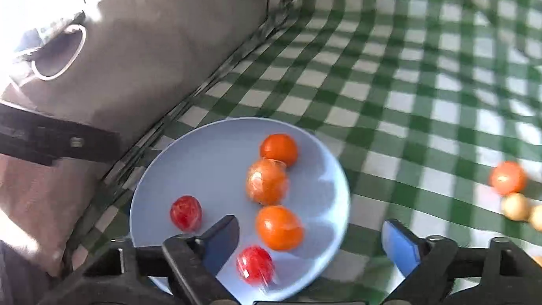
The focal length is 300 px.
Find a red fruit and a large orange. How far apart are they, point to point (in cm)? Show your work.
Red fruit: pixel (187, 207), depth: about 22.9 cm
Large orange: pixel (278, 227), depth: about 21.6 cm
Difference in the image plane: about 8.0 cm
Depth difference = 22.9 - 21.6 = 1.3 cm
Distance = sqrt(difference in the image plane^2 + depth difference^2) = sqrt(8.0^2 + 1.3^2) = 8.1 cm
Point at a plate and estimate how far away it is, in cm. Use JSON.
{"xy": [206, 165], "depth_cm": 28.2}
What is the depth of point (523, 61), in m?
0.361
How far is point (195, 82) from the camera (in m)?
0.357
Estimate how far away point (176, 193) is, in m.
0.258
